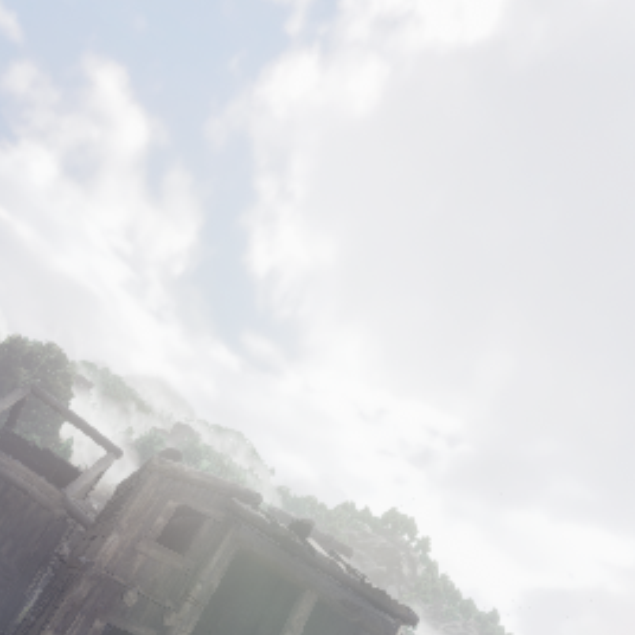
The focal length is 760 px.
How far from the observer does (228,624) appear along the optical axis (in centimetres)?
1798

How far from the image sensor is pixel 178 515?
23246mm

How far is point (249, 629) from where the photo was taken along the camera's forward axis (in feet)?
59.4

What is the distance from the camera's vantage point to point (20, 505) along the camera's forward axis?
27760mm

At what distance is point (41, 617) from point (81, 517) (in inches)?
423

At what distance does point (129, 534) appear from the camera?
16.0m

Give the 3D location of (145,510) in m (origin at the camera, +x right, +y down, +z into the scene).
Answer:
(-3.73, 4.30, 16.23)

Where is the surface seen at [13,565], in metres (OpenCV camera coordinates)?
(-11.04, 9.16, 27.01)

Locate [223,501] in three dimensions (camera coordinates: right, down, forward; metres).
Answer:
(-2.10, 4.25, 16.85)

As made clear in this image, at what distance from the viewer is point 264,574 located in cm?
1862

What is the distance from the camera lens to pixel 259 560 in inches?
652

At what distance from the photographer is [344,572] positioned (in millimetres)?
16925

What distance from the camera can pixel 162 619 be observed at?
15.4m

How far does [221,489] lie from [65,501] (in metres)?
13.7
